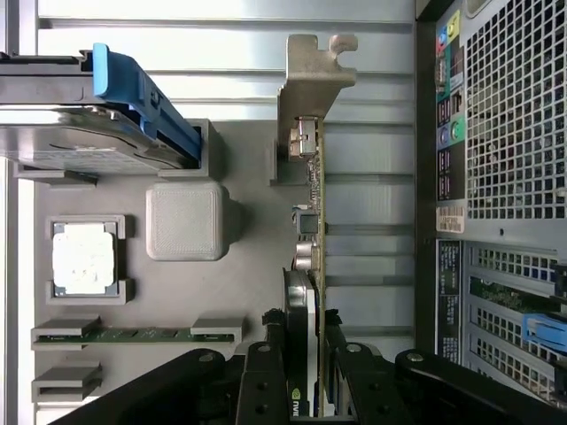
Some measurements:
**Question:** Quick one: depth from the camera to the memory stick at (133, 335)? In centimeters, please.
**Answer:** Depth: 24.6 centimeters.

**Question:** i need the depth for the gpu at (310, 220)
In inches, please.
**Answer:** Roughly 5.8 inches from the viewpoint.

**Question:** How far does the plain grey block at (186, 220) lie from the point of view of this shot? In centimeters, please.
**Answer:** Around 12.4 centimeters.

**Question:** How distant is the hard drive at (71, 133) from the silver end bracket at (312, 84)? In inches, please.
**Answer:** roughly 3.6 inches

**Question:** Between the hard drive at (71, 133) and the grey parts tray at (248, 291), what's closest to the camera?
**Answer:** Closer: the hard drive

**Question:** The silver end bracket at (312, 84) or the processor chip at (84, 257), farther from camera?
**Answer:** That's the processor chip.

